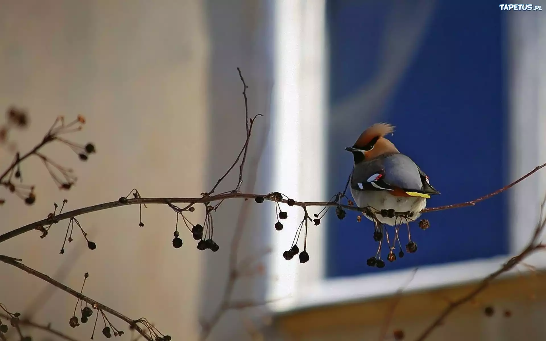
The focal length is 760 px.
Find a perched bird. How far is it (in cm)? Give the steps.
Location: (386, 178)
Opposite edges: (362, 133), (409, 220)
Size in the image = √((409 - 362)² + (220 - 133)²) = 99 px
Real size ≈ 10.0 cm
Distance = focal length × real size / size in the image = 760 × 10.0 / 99 = 76.8 cm
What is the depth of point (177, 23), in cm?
111.9
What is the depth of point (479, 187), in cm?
108.8
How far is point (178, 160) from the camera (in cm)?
110.7
